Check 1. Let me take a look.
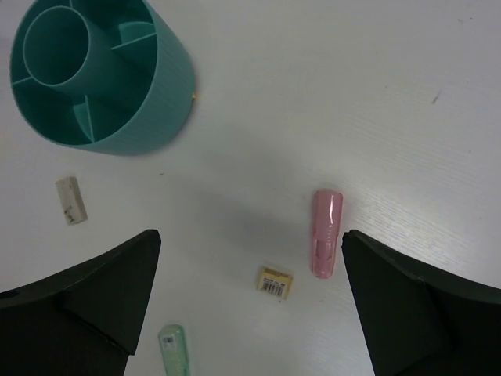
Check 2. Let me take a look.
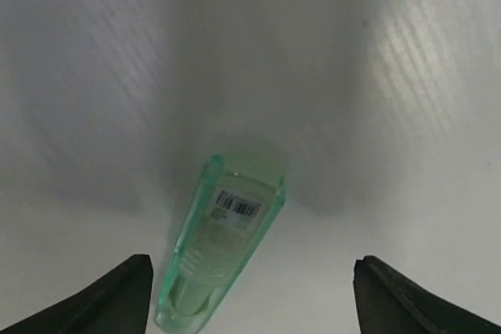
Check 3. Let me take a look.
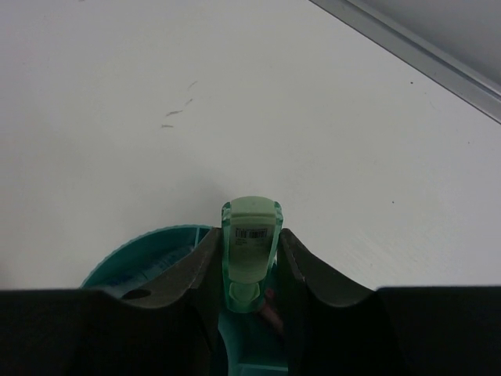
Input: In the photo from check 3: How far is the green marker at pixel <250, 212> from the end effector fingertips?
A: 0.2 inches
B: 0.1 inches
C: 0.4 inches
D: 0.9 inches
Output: D
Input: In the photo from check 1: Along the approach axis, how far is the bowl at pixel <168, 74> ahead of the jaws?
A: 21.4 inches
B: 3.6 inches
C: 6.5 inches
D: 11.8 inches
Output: C
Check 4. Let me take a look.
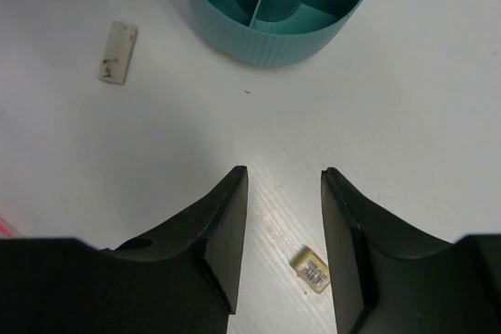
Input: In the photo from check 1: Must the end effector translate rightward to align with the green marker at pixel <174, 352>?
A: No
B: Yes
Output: A
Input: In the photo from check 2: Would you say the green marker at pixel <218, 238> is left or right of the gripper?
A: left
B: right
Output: A
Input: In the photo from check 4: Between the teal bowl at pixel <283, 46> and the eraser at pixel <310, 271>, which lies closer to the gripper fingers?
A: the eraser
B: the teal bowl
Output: B
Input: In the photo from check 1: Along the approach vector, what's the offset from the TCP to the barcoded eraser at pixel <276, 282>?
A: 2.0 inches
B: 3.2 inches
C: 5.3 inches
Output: A
